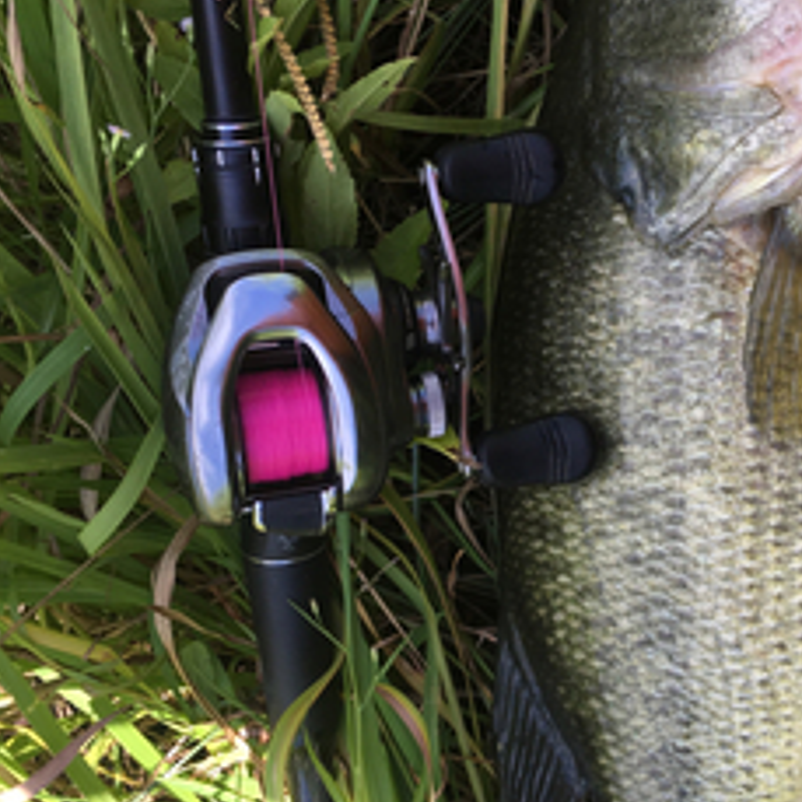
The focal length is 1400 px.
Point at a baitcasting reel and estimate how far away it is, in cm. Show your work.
Pixel: (348, 365)
Edge pixels: (183, 467), (558, 180)
Size in pixels = sqrt((558 - 183)**2 + (467 - 180)**2) = 472 px
True size ~ 13.8 cm
Depth = focal length * true size / size in pixels = 1400 * 13.8 / 472 = 40.9 cm
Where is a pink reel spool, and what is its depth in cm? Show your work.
Pixel: (281, 425)
Edge pixels: (278, 369), (288, 481)
Size in pixels = sqrt((288 - 278)**2 + (481 - 369)**2) = 112 px
True size ~ 3.3 cm
Depth = focal length * true size / size in pixels = 1400 * 3.3 / 112 = 41.2 cm
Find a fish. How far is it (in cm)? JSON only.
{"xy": [730, 393], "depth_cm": 46.9}
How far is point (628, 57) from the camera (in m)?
0.464
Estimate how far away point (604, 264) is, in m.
0.473
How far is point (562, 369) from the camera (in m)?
0.481
